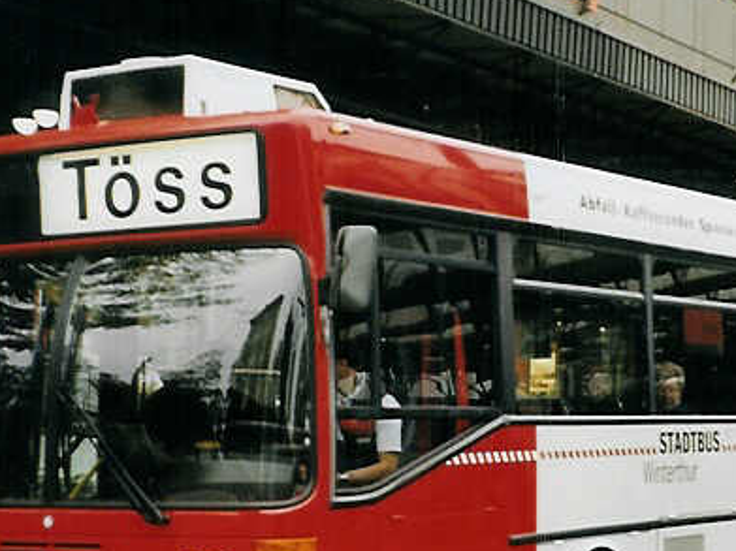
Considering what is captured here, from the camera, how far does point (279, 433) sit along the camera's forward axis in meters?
6.84

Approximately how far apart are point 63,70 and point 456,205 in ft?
26.1

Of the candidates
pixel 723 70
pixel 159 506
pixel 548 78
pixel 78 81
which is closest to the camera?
pixel 159 506

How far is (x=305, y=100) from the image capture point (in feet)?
27.6

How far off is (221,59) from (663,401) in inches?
324

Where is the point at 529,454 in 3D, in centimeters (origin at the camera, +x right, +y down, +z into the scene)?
(77, 85, 814)

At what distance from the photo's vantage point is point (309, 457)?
682 cm

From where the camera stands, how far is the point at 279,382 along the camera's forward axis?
686 centimetres

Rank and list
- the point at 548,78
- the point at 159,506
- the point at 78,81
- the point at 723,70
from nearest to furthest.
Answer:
1. the point at 159,506
2. the point at 78,81
3. the point at 548,78
4. the point at 723,70

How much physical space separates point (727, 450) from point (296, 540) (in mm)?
3997

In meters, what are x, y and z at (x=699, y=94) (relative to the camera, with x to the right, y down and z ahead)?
(4.07, -2.22, 21.16)

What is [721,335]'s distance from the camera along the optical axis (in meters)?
9.94

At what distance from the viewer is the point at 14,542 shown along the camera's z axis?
7204mm

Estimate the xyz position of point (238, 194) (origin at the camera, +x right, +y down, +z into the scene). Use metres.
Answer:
(-0.52, -0.32, 7.05)

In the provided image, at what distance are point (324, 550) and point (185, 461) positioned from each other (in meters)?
0.67

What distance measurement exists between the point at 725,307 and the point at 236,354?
158 inches

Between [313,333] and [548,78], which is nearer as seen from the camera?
[313,333]

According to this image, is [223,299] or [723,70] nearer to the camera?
[223,299]

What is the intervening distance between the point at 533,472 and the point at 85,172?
252cm

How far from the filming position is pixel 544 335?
838 cm

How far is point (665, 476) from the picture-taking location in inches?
365

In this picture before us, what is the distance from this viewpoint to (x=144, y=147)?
727 centimetres
